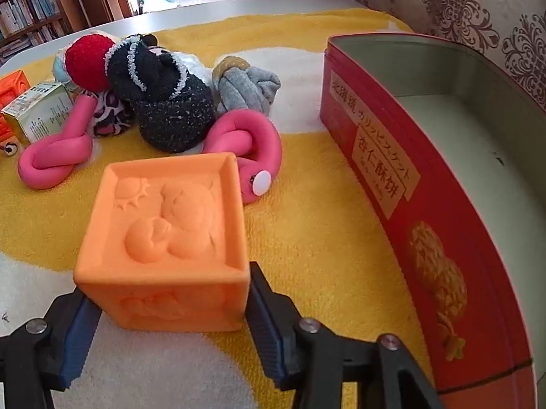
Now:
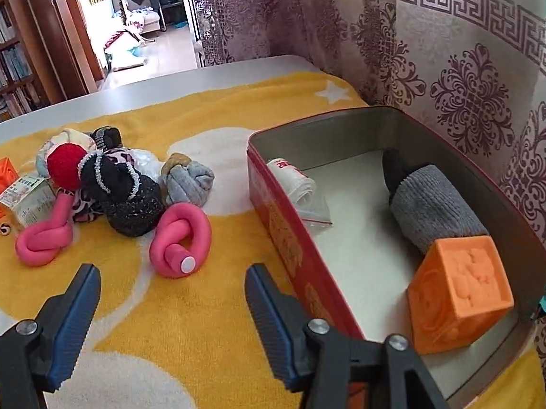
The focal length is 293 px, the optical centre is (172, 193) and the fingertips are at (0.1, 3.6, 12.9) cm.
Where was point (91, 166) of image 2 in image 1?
[123, 55]
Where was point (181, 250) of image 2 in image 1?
[249, 163]
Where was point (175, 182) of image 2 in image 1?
[231, 85]
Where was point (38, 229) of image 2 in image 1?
[48, 142]
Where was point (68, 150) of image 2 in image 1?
[94, 40]
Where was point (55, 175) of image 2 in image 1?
[74, 70]
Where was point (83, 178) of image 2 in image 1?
[110, 72]
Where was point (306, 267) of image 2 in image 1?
[420, 198]
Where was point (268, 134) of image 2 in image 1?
[352, 39]
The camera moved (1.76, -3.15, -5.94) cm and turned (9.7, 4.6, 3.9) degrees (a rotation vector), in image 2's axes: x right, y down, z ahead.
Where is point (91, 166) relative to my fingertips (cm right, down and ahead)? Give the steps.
Same point in image 1: (123, 55)
Lens distortion: too large to triangulate
Depth by eye ≈ 23.3 cm
Right of the camera ≈ -6.7 cm
Down from the camera ≈ -2.3 cm
Offset = (right, down, depth) - fingertips = (-6.7, -2.3, 23.3) - (0.1, 3.6, 12.9) = (-6.8, -5.9, 10.4) cm
Between the fingers? no
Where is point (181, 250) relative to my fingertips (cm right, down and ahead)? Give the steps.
Same point in image 1: (249, 163)
Lens distortion: small
Without the rotation = (249, 163) rotated by (-9.7, -4.6, -3.9) degrees = (224, 209)
Disparity in x = 224 - 181 = 43 px
Pixels from centre = 224 - 172 = 52 px
Depth = (focal length * move right - pixels from centre * move ahead) / disparity = (293 * 1.76 - 52 * (-5.94)) / 43 = (515.68 - (-308.88)) / 43 = 824.56 / 43 = 19.2 cm
Right of the camera = (x - centre x) * depth / focal length = (181 - 172) * 19.2 / 293 = 0.6 cm
Down from the camera = (y - centre y) * depth / focal length = (250 - 193) * 19.2 / 293 = 3.7 cm
Offset = (right, down, depth) - fingertips = (0.6, 3.7, 19.2) - (0.1, 3.6, 12.9) = (0.5, 0.1, 6.3) cm
Between the fingers? no
